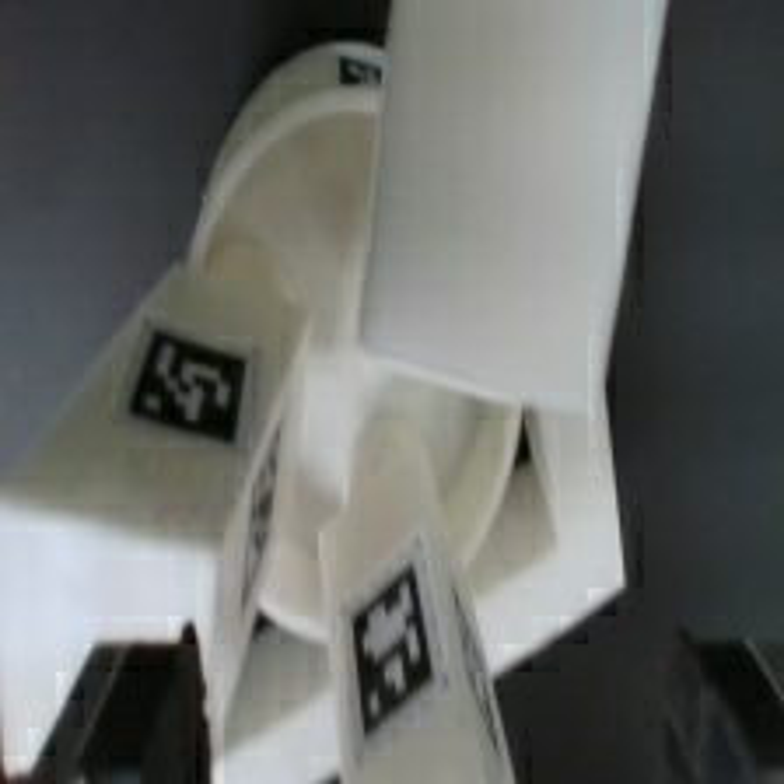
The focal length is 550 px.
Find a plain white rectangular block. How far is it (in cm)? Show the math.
Position in the image: (512, 131)
Endpoints: (379, 182), (633, 208)
Size in pixels = sqrt((633 - 379)**2 + (208 - 182)**2) = 255 px
Actual size ~ 3.5 cm
Distance = focal length * actual size / size in pixels = 550 * 3.5 / 255 = 7.5 cm
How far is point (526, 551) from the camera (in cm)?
18.6
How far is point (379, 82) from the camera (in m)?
0.14
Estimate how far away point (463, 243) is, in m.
0.08
